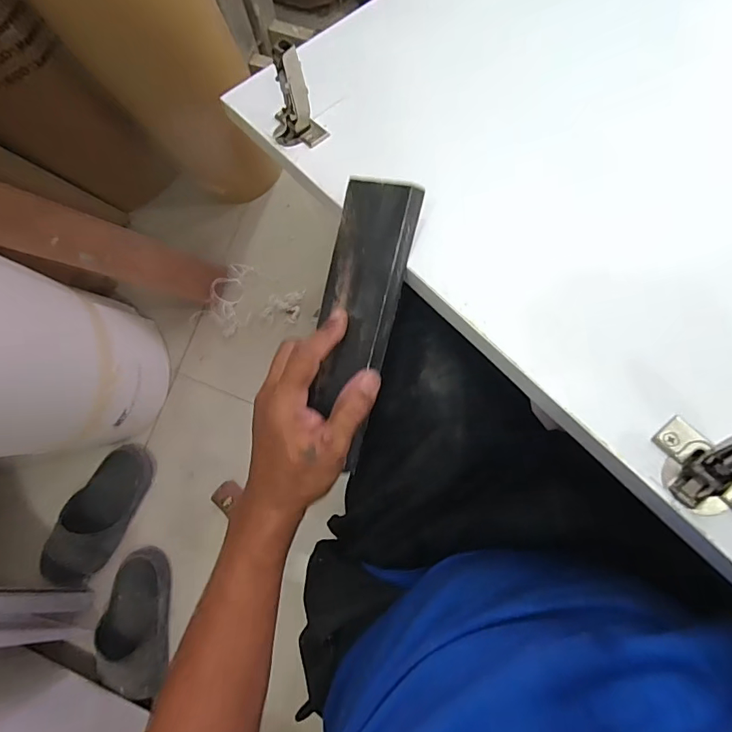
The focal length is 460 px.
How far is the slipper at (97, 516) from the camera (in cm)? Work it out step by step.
Edge pixels: (134, 444), (59, 586)
Physical size parallel to the image plane ≈ 28.3 cm
Apparent size = √((134 − 59)² + (586 − 444)²) = 161 px
Depth = focal length × physical size / apparent size = 460 × 28.3 / 161 = 80.9 cm
